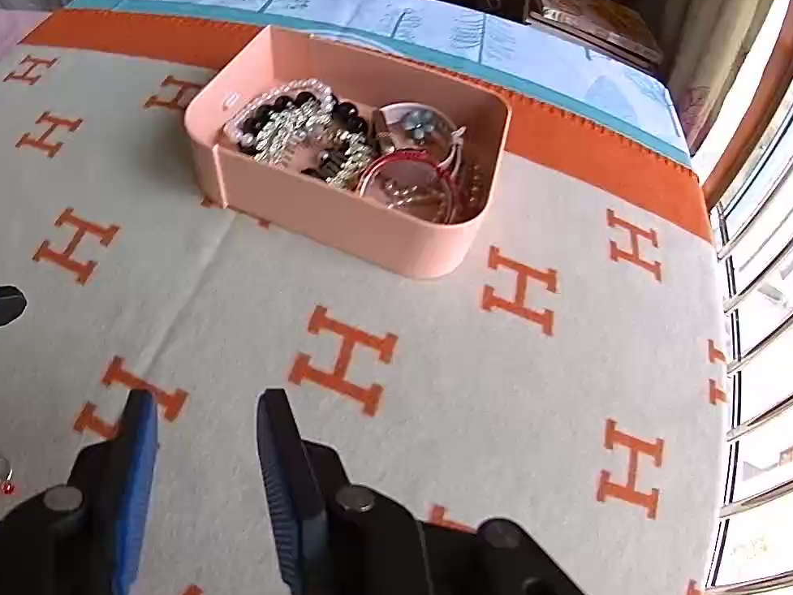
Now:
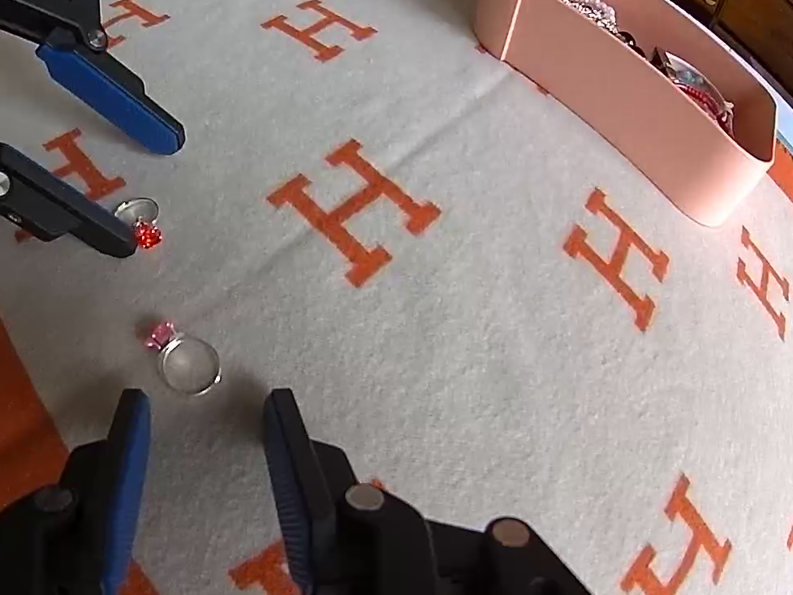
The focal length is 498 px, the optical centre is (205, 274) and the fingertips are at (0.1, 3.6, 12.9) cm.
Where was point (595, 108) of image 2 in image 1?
[309, 226]
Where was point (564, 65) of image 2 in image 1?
[274, 202]
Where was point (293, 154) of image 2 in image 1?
[80, 386]
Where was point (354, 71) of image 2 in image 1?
[106, 284]
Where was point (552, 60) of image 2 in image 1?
[263, 201]
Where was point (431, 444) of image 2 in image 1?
[218, 554]
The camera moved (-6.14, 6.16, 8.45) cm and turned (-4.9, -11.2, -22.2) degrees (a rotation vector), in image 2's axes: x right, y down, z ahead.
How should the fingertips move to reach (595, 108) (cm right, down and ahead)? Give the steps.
In image 1: (309, 226)
Lens distortion: too large to triangulate
Depth ≈ 16.5 cm
Right of the camera ≈ 17.8 cm
Down from the camera ≈ -7.6 cm
Offset = (right, down, depth) - fingertips = (17.8, -7.6, 16.5) - (0.1, 3.6, 12.9) = (17.7, -11.2, 3.6) cm
Would the fingertips close on that exact spot? no
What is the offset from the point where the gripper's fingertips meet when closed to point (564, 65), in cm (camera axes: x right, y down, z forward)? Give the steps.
In image 1: (274, 202)
Lens distortion: too large to triangulate
Depth ≈ 16.9 cm
Right of the camera ≈ 16.5 cm
Down from the camera ≈ -9.6 cm
Offset = (right, down, depth) - fingertips = (16.5, -9.6, 16.9) - (0.1, 3.6, 12.9) = (16.4, -13.2, 4.0) cm
Would the fingertips close on that exact spot? no
